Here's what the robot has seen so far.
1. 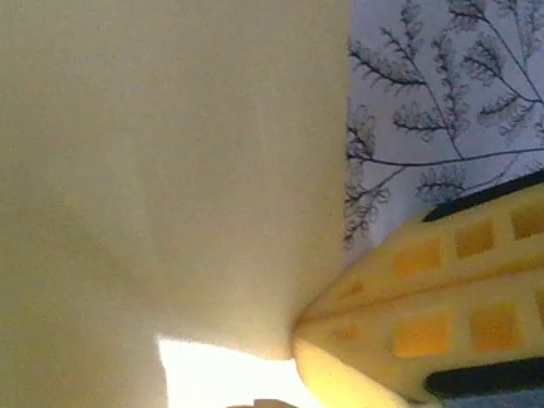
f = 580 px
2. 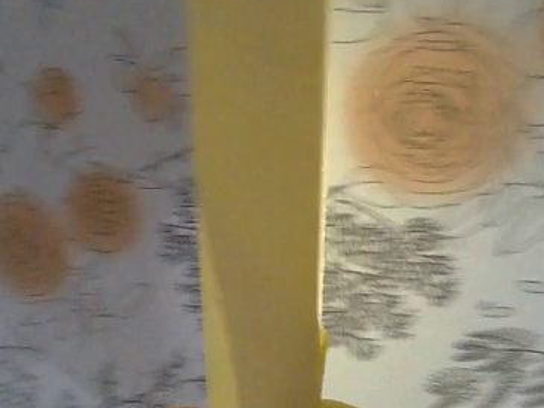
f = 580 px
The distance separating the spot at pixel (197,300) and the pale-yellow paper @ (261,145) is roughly 6.0 cm.
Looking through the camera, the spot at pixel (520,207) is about 13.5 cm away.
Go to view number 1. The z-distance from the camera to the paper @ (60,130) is 7.8 cm.
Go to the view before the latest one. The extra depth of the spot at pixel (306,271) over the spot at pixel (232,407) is 3.1 cm.
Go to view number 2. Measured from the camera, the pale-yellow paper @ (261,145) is 14.1 cm away.
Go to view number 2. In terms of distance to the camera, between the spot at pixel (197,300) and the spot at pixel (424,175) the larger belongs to the spot at pixel (197,300).
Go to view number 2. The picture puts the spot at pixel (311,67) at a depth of 14.0 cm.
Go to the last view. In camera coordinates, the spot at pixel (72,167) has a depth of 18.7 cm.
